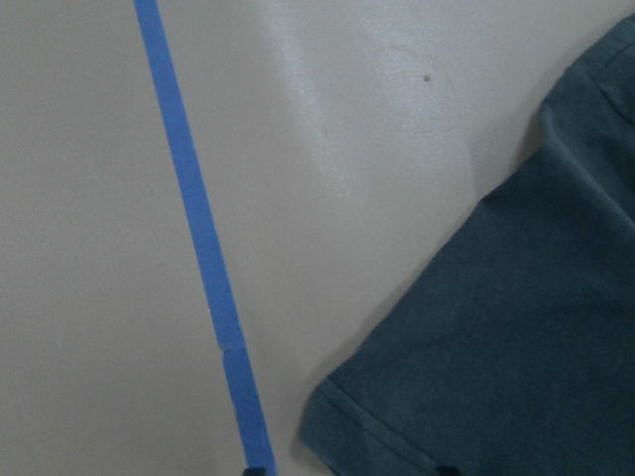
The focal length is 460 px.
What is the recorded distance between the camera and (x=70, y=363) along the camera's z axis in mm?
170

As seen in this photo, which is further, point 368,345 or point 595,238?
point 595,238

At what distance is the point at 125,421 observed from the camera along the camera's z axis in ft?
0.55

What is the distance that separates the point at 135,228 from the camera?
18.5 cm

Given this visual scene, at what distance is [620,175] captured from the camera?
0.22m

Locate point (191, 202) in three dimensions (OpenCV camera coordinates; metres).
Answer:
(-0.052, -0.016, 0.192)

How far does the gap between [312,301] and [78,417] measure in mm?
95

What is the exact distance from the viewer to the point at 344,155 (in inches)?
8.18

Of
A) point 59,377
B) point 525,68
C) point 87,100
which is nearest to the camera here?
point 59,377

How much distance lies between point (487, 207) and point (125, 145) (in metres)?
0.16

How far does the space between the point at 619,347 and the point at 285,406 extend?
0.489ft

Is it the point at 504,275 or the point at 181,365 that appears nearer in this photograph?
the point at 181,365

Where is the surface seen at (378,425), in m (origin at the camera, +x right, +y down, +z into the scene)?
(0.024, 0.072, 0.180)

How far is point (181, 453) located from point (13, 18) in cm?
19.5

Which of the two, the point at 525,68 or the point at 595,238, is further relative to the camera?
the point at 525,68

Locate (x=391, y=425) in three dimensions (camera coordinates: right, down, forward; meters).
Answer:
(0.029, 0.073, 0.181)

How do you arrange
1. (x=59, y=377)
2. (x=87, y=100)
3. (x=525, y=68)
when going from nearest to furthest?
(x=59, y=377) → (x=87, y=100) → (x=525, y=68)

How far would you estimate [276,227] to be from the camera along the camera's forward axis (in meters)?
0.20

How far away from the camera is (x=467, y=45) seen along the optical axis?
23.4 cm

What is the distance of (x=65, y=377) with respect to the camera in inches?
6.64

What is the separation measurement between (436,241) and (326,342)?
0.07 metres

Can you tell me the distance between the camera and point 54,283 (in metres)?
0.18
